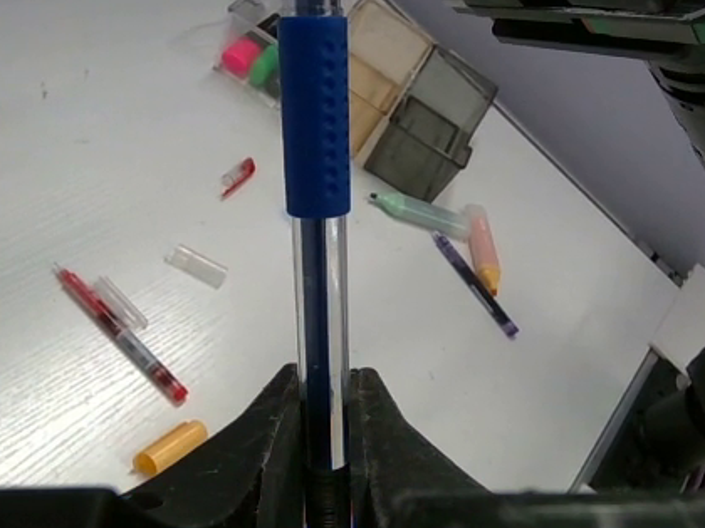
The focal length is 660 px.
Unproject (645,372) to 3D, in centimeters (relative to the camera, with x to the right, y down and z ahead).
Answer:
(28.6, 10.7, 63.0)

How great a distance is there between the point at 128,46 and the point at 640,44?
0.53 meters

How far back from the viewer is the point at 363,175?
614 millimetres

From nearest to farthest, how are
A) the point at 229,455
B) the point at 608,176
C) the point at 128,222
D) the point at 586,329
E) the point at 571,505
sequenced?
the point at 571,505 → the point at 229,455 → the point at 128,222 → the point at 586,329 → the point at 608,176

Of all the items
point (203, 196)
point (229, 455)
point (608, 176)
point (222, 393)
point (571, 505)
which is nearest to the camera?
point (571, 505)

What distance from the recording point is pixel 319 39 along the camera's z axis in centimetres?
9.2

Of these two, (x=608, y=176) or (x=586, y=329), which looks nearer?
(x=586, y=329)

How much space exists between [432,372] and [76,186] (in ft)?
0.98

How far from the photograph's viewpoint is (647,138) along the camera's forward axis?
76.1 centimetres

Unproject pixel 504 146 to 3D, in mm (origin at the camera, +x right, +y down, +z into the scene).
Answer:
(172, -132, 752)

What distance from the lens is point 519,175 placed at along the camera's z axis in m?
0.73

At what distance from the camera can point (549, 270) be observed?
659 mm

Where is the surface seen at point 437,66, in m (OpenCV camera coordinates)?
(0.086, -0.201, 0.683)

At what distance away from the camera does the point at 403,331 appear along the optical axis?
1.735ft

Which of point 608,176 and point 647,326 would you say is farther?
point 608,176

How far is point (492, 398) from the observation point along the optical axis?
529 mm

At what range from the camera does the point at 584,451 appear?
538 mm

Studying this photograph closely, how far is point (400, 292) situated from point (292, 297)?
0.10 metres

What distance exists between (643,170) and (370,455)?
30.69 inches

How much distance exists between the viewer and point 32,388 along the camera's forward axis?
1.240 feet

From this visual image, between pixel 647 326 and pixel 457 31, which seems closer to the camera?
pixel 647 326

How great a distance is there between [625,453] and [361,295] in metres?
0.27

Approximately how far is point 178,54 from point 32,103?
0.485ft
